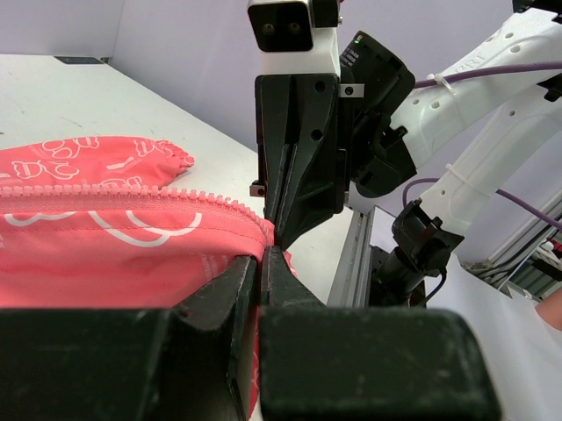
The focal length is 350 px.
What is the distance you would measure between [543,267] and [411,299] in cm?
67.7

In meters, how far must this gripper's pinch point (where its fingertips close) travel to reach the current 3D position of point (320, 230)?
0.49

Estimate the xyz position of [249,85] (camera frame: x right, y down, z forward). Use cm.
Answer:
(-5.6, -29.3, 78.4)

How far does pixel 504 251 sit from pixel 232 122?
68.1 centimetres

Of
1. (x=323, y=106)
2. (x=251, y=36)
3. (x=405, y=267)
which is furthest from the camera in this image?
(x=251, y=36)

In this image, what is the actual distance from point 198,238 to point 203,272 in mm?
16

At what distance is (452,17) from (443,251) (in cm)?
45.2

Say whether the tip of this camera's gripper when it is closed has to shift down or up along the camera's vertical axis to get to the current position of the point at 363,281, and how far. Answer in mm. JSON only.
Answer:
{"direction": "down", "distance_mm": 89}

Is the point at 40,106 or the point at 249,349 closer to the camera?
the point at 249,349

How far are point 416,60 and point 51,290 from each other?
0.73 meters

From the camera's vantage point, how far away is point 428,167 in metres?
0.74

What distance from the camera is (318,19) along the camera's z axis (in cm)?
23.0

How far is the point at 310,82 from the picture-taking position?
23.0 centimetres

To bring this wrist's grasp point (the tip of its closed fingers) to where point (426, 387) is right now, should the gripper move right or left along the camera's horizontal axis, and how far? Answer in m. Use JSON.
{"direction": "right", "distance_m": 0.019}

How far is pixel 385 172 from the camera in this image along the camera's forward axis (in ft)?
1.14

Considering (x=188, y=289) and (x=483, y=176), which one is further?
(x=483, y=176)

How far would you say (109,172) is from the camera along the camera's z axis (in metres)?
0.46

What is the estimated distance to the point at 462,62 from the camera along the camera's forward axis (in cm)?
35.1

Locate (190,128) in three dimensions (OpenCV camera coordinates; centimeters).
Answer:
(-17.5, -17.8, 71.6)

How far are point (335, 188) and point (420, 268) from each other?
12.34 inches

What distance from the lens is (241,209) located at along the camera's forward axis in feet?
0.44

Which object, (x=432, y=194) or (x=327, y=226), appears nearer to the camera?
(x=432, y=194)

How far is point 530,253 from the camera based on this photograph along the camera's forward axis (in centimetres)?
71.6

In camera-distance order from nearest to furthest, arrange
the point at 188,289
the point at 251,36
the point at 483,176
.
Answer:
the point at 188,289 < the point at 483,176 < the point at 251,36

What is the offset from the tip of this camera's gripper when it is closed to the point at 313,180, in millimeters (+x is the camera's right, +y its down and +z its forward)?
(33, -40, 92)

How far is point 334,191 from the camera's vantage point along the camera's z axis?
256mm

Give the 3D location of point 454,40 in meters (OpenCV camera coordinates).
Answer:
(0.339, -0.327, 0.642)
